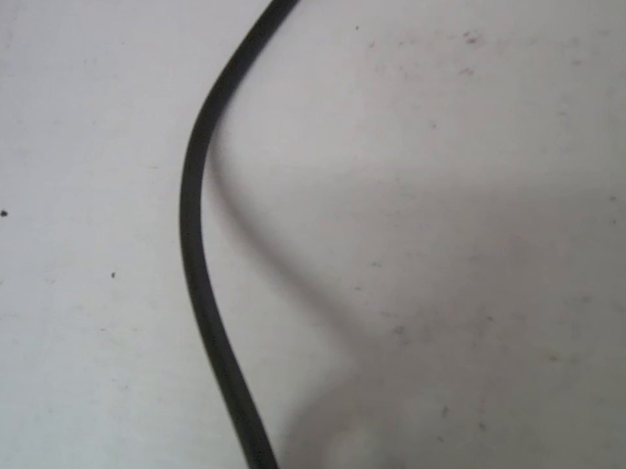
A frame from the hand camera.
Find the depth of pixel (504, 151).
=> Close to 107 millimeters.
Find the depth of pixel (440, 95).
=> Close to 113 millimeters.
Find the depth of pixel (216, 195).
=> Close to 119 millimeters.
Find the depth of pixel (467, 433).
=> Close to 97 millimeters.
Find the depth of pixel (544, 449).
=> Close to 93 millimeters.
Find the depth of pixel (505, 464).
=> Close to 94 millimeters.
